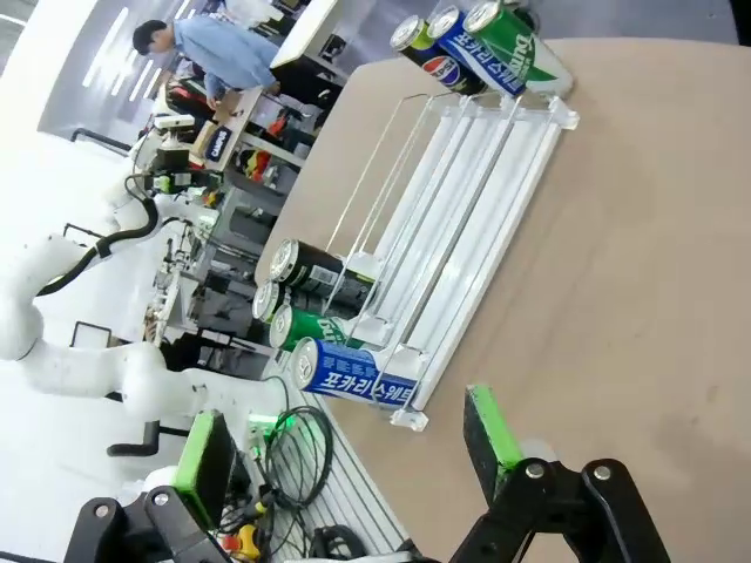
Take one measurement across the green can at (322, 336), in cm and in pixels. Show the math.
Actual size ≈ 10.8 cm
Edges: (271, 323), (361, 346)
Size in pixels = √((361 - 271)² + (346 - 323)²) = 93 px
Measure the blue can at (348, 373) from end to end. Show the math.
Actual size ≈ 12.9 cm
Edges: (291, 360), (412, 388)
Size in pixels = √((412 - 291)² + (388 - 360)²) = 124 px
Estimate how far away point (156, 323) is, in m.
2.300
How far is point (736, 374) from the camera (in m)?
0.215
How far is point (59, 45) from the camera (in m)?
2.532
